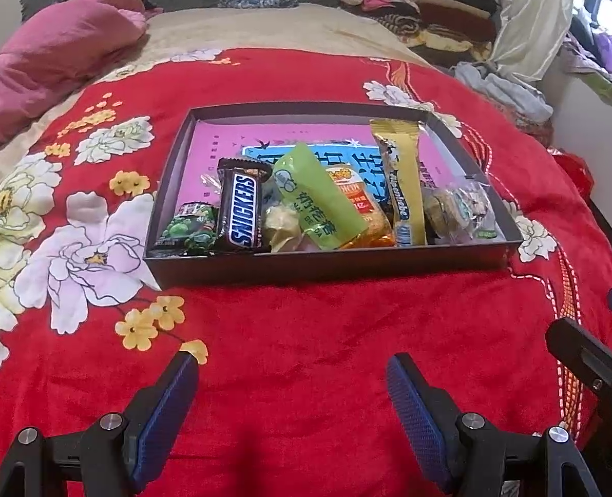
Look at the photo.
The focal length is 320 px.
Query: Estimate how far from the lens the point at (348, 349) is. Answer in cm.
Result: 19
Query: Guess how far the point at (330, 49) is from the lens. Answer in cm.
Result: 68
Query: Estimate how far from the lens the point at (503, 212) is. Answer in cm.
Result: 25
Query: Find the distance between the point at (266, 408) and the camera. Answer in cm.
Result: 16
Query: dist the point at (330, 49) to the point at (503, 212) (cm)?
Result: 64
